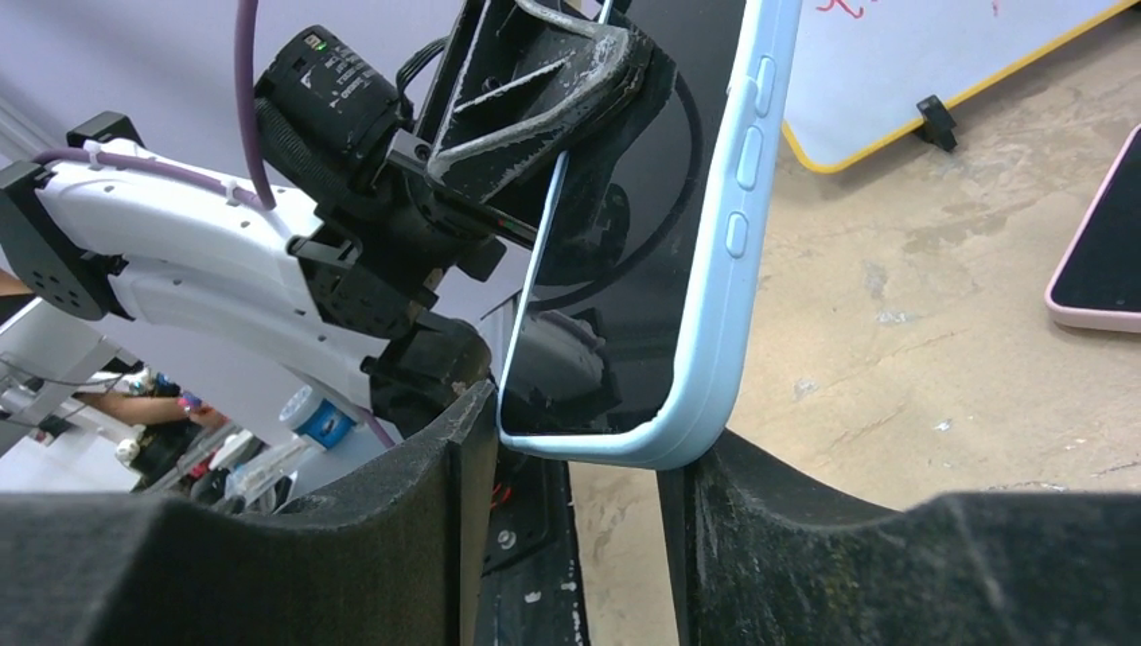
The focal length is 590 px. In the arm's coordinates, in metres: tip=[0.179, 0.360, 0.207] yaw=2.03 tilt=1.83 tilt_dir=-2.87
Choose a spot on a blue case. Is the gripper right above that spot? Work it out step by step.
Blue case: pixel (668, 443)
Spot straight below the gripper: (575, 392)
Gap right in the image ≈ 0.031 m
Gap up in the image ≈ -0.051 m
Image right, in the arm's axes = (cos(yaw), sin(yaw)) = (cos(2.03), sin(2.03)) = (-0.443, 0.896)
Image up, in the arm's axes = (-sin(yaw), cos(yaw)) = (-0.896, -0.443)
Move = gap right * image right + gap up * image up = 0.031 * (-0.443, 0.896) + (-0.051) * (-0.896, -0.443) = (0.032, 0.050) m
New position = tip + move = (0.179, 0.360) + (0.032, 0.050) = (0.211, 0.410) m
Distance to move = sqrt(0.032^2 + 0.050^2) = 0.059 m
Lined up (within 0.02 m)? 0.059 >= 0.02, so no
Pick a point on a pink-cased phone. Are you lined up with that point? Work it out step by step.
Pink-cased phone: pixel (1075, 316)
Spot straight below the gripper: (575, 392)
Gap right in the image ≈ 0.161 m
Gap up in the image ≈ 0.118 m
Image right, in the arm's axes = (cos(yaw), sin(yaw)) = (cos(2.03), sin(2.03)) = (-0.443, 0.896)
Image up, in the arm's axes = (-sin(yaw), cos(yaw)) = (-0.896, -0.443)
Move = gap right * image right + gap up * image up = 0.161 * (-0.443, 0.896) + 0.118 * (-0.896, -0.443) = (-0.177, 0.092) m
New position = tip + move = (0.179, 0.360) + (-0.177, 0.092) = (0.002, 0.452) m
Distance to move = sqrt((-0.177)^2 + 0.092^2) = 0.199 m
Lined up (within 0.02 m)? 0.199 >= 0.02, so no
